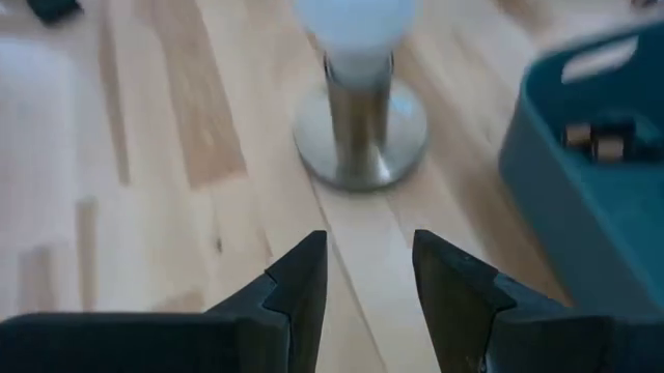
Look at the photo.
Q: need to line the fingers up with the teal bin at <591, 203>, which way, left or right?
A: right
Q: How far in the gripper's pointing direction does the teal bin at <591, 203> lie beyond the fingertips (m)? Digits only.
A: 0.039
